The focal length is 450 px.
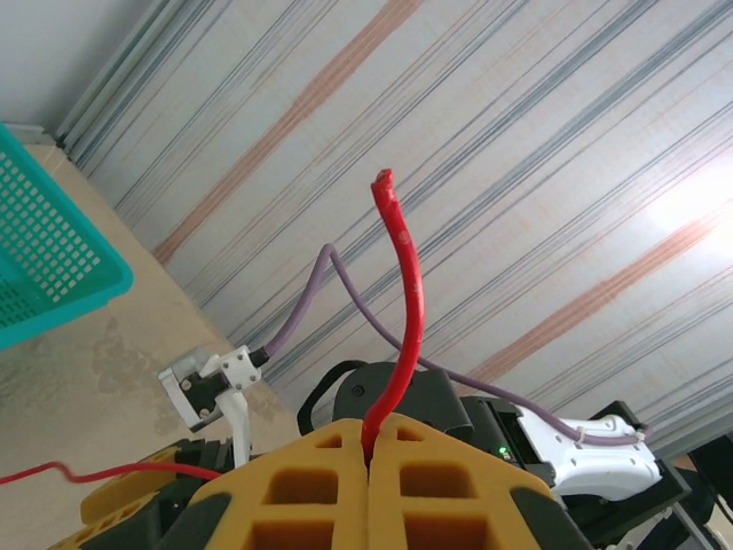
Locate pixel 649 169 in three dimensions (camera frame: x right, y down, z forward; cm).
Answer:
(41.3, -14.8, 63.3)

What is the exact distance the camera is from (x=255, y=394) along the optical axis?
72.1cm

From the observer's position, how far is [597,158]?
25.33 inches

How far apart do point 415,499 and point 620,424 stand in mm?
443

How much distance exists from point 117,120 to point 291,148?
321 mm

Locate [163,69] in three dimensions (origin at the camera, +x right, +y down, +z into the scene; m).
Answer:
(-0.329, -0.335, 0.732)

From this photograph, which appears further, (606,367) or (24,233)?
(606,367)

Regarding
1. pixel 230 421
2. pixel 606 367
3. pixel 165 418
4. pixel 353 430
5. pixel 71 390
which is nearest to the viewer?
pixel 353 430

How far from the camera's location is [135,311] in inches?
25.07

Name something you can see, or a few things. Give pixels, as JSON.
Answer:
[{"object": "red cable", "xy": [408, 285]}]

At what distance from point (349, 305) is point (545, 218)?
343 mm

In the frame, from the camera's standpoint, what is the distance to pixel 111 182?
2.627ft

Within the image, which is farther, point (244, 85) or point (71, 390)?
point (244, 85)

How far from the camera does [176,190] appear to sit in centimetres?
78.0

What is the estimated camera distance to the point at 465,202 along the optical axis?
0.69m

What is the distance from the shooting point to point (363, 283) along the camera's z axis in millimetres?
755

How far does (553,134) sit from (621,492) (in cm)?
47.2

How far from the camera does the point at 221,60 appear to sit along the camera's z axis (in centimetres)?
71.1
